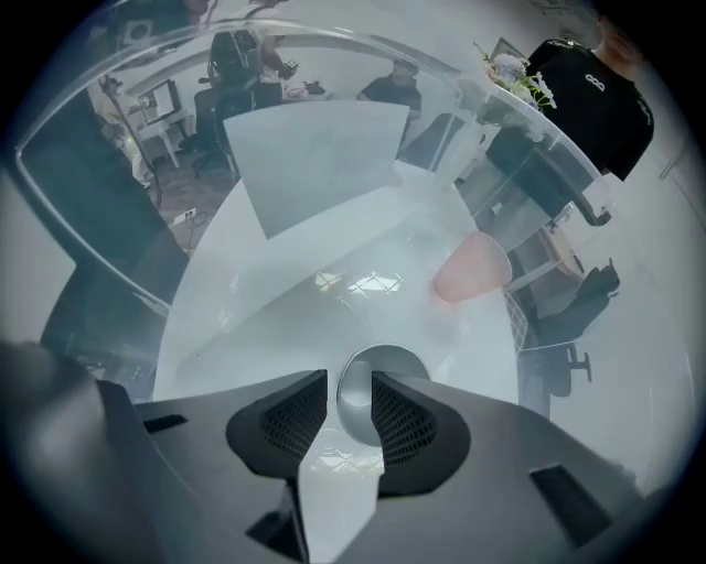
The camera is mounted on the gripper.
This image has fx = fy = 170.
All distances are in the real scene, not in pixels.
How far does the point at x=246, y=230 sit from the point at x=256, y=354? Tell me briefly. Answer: It's about 0.200 m.
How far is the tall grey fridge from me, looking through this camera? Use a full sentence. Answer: I can't find the tall grey fridge in this picture.
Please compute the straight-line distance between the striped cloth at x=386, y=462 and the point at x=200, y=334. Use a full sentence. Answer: I don't see the striped cloth anywhere in the frame.
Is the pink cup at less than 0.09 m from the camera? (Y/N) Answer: N
